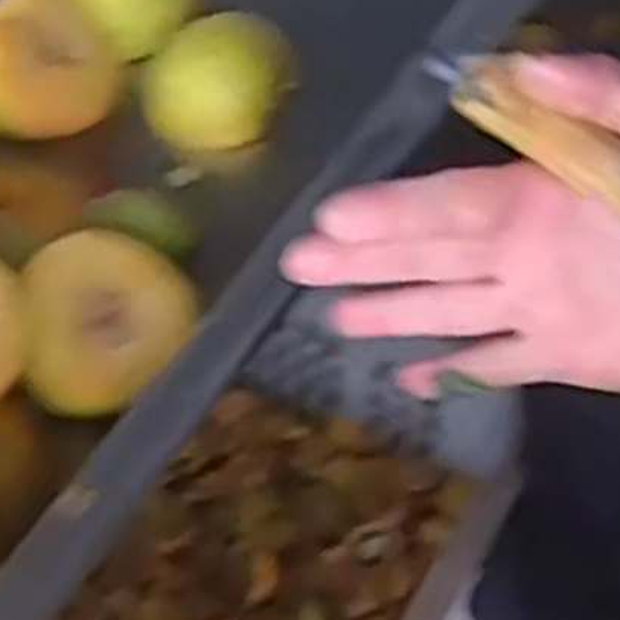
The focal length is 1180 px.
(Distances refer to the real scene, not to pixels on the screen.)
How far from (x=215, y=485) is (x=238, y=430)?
51 mm

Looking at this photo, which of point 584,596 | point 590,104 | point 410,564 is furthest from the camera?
point 410,564

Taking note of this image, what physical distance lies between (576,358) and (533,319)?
0.019 m

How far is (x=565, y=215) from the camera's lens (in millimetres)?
367

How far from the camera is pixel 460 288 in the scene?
1.310 ft

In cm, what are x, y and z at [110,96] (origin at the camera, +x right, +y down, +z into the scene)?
(-9.8, -10.4, 57.0)

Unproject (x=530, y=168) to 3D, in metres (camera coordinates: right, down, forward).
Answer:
(0.069, -0.045, 0.370)

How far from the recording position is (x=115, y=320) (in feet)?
1.566

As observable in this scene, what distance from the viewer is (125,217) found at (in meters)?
0.508

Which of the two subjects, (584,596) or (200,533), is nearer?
(584,596)

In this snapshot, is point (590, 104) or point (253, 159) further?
point (253, 159)

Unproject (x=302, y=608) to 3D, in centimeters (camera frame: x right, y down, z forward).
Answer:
(-0.5, 17.9, 72.3)

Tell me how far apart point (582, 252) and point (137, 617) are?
1.502ft

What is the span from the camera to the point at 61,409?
46.7 cm

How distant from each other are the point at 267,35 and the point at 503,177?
0.737ft

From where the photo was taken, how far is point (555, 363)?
1.313 feet

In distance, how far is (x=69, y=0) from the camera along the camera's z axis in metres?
0.578

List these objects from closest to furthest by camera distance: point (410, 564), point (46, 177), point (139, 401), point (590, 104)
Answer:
point (590, 104), point (139, 401), point (46, 177), point (410, 564)

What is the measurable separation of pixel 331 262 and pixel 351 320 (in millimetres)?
30

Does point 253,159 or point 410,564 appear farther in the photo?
point 410,564

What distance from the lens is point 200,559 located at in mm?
767

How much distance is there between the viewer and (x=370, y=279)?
39.7 centimetres

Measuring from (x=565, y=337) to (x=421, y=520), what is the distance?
37.6cm
